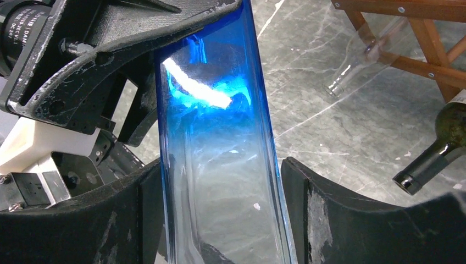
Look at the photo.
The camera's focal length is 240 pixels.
If a crop mistakenly cut the bottle near (374, 47) out of the photo, which half was removed, left or right?
(a) right
(b) left
Answer:
a
Turning the picture 90 degrees anticlockwise into portrait, which half would hold the bottle near (374, 47), the top or bottom?
(a) bottom
(b) top
Answer:
b
